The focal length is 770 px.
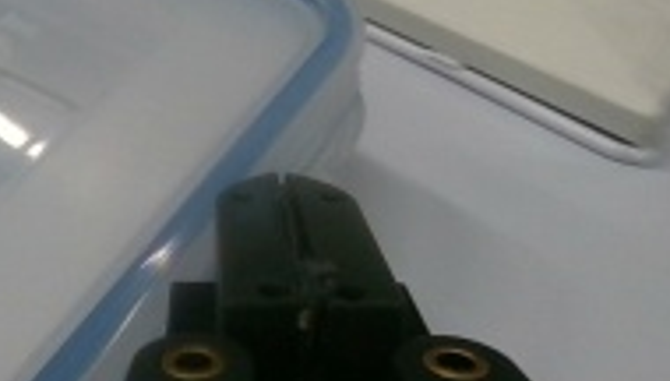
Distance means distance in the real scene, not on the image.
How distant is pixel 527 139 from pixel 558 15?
0.128ft

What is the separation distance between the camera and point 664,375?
17.3 cm

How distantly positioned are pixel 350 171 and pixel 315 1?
4.4 centimetres

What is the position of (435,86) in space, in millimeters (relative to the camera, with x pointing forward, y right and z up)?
(224, 27, 29)

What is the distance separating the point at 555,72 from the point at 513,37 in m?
0.016

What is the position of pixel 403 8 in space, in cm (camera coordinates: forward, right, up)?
(22.5, 1.8, 5.1)

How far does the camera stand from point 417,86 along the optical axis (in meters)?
0.224

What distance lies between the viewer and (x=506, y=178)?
0.670 ft

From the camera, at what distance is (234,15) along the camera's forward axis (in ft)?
0.598

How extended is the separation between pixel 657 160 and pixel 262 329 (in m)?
0.165

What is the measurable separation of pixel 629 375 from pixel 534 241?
1.44 inches

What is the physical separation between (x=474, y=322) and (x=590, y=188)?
0.173 feet

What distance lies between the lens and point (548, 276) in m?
0.186

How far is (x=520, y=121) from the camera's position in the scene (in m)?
0.218

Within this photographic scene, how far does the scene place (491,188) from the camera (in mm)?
201

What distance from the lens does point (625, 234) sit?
197mm

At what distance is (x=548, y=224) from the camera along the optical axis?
0.643 ft

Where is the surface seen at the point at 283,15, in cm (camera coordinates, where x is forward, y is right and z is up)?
(18.3, -1.3, 4.1)
